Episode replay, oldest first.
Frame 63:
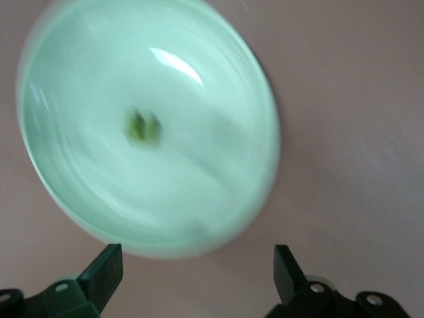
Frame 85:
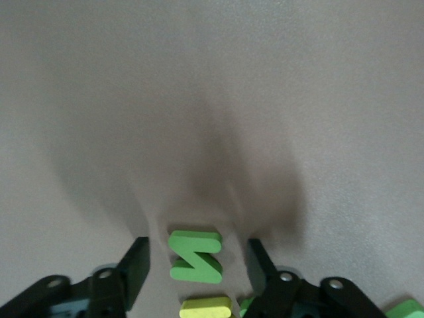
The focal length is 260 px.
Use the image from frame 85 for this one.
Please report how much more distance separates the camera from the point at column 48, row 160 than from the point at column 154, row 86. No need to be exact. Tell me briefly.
Around 0.02 m deeper.
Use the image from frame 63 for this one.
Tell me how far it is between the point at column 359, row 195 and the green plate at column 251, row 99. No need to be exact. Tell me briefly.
Around 0.11 m, point to point.
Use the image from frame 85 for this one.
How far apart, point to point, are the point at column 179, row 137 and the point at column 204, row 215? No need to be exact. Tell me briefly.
About 0.05 m, straight-line.
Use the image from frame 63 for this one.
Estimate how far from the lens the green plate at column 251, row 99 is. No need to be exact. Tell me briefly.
It's 0.17 m away.
